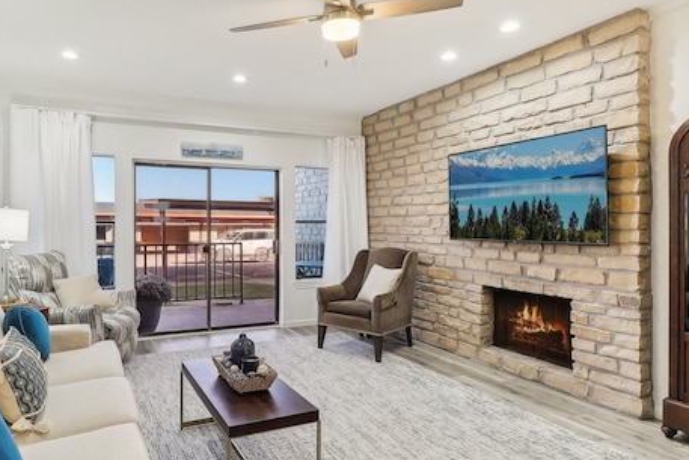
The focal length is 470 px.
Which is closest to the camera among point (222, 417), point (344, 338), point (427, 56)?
point (222, 417)

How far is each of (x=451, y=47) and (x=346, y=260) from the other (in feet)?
9.23

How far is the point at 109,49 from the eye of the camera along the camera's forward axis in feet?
11.6

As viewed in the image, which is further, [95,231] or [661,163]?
[95,231]

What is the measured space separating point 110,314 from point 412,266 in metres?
2.91

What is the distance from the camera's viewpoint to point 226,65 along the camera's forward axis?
4.04m

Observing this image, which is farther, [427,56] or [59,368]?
[427,56]

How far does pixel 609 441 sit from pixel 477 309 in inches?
67.2

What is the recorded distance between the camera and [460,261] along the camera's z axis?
468cm

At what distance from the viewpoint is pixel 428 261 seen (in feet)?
16.6

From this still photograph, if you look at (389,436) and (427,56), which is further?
(427,56)

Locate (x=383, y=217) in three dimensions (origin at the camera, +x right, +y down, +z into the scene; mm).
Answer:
(451, -137, 5802)

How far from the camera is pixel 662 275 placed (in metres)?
3.30

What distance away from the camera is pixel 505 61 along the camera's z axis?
167 inches

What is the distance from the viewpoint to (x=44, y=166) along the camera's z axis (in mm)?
4247

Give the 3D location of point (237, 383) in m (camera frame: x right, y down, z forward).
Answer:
(-0.53, 0.76, 2.22)

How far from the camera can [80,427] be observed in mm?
1793

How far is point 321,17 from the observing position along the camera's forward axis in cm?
263

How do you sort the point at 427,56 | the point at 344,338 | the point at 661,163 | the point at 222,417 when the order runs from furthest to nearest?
the point at 344,338, the point at 427,56, the point at 661,163, the point at 222,417

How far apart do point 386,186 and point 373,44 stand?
2.24m

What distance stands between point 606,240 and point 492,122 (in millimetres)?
1478

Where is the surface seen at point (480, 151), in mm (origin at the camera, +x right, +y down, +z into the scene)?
(1182, -688, 4373)

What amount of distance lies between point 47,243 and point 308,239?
3.02 metres
